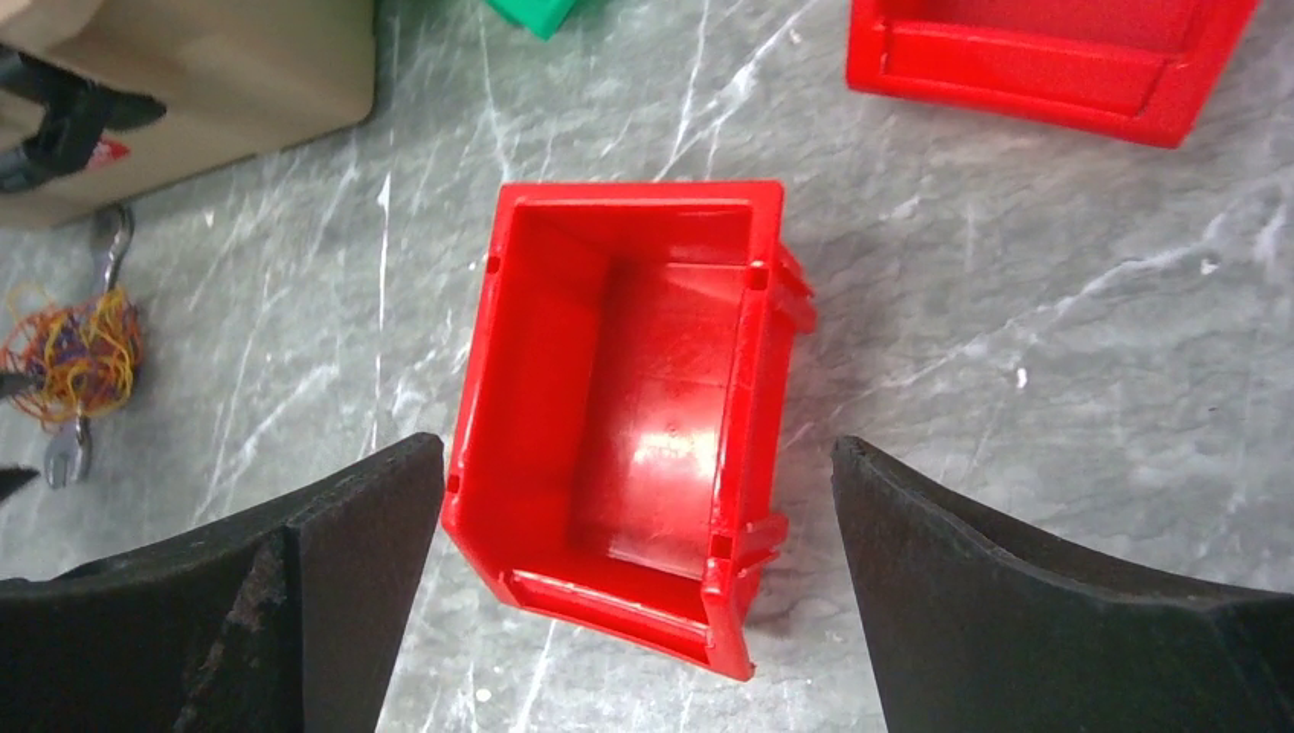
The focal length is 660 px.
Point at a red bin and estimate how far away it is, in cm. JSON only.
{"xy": [617, 533], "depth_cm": 31.5}
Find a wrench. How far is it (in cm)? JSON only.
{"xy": [69, 451], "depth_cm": 51.5}
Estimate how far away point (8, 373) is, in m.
0.418
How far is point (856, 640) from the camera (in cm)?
26.6
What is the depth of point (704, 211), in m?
0.237
